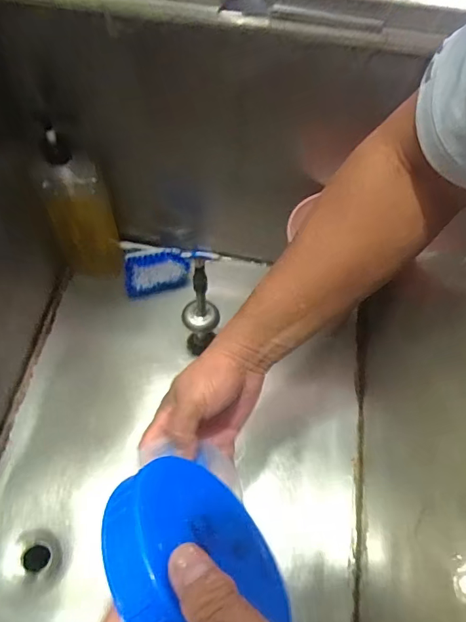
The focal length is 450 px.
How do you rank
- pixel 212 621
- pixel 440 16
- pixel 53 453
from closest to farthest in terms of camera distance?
pixel 212 621
pixel 440 16
pixel 53 453

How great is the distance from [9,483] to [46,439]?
0.236ft

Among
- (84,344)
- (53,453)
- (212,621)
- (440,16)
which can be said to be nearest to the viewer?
(212,621)

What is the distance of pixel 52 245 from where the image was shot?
741 mm

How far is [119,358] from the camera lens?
706mm

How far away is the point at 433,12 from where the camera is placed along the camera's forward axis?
464 mm

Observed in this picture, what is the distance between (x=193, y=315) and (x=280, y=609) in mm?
436

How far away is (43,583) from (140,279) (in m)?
0.44

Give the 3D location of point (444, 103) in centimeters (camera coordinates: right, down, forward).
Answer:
(12.9, -12.6, 28.3)

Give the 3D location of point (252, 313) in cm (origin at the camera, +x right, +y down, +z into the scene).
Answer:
(1.7, 0.2, 38.0)

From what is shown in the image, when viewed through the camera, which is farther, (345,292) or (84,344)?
(84,344)

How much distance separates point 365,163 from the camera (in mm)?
352

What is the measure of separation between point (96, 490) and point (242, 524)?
40.3cm

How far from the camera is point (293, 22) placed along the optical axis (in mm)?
476

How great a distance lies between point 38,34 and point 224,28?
0.23 metres

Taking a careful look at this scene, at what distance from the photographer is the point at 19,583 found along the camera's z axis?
0.53 m

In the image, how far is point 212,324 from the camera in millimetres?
646

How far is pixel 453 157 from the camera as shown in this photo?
285mm

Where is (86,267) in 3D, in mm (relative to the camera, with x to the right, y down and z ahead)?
(-249, -73, 762)

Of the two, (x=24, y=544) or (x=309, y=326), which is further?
(x=24, y=544)

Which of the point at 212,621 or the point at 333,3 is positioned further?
the point at 333,3

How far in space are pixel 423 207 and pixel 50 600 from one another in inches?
23.27

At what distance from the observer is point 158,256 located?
0.73 metres
